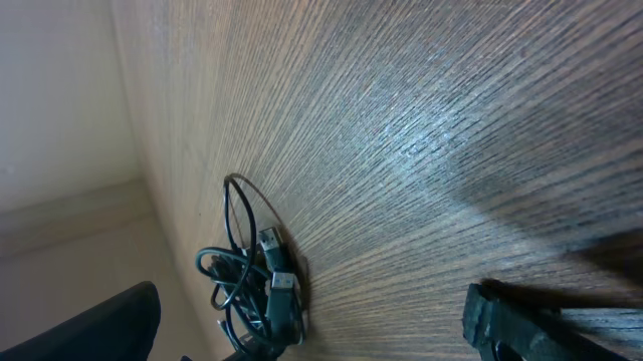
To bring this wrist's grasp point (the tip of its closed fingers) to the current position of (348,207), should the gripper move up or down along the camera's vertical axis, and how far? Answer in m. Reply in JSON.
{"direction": "up", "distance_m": 0.023}

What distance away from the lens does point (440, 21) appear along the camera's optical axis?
8.1cm

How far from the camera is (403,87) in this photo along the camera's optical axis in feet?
0.316

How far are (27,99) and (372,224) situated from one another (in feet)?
2.198

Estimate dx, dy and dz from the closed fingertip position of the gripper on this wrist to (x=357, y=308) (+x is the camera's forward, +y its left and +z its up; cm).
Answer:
(6.1, -1.9, -2.7)

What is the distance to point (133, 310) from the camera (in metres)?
0.081

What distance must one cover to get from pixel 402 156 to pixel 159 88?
346 mm

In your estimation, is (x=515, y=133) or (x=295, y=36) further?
(x=295, y=36)

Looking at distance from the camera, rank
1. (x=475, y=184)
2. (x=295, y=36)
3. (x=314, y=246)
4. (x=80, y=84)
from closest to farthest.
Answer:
(x=475, y=184)
(x=295, y=36)
(x=314, y=246)
(x=80, y=84)

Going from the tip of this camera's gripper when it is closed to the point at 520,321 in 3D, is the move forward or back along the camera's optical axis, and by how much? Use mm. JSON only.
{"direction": "back", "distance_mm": 21}

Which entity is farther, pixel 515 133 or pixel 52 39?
pixel 52 39

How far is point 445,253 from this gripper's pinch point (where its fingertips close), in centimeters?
4.3

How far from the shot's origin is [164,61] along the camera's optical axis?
1.011 ft

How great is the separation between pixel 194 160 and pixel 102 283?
0.641 metres

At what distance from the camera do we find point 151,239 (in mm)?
844

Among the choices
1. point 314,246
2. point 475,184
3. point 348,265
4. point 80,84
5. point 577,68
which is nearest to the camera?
point 577,68

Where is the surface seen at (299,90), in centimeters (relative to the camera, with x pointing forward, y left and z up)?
(14.0, 0.8, 3.8)

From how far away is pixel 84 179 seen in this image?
0.788 m

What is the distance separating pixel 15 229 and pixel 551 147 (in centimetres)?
103.5

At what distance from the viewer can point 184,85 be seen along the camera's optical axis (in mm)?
279

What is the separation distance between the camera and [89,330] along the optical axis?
67 mm

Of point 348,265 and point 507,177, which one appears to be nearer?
point 507,177

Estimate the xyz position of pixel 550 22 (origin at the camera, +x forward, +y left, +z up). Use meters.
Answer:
(0.064, -0.046, 0.031)

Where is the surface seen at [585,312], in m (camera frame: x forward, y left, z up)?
(0.074, -0.061, -0.031)

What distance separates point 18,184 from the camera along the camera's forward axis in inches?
27.28

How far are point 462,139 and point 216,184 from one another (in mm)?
240

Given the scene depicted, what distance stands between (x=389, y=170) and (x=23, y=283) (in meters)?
0.942
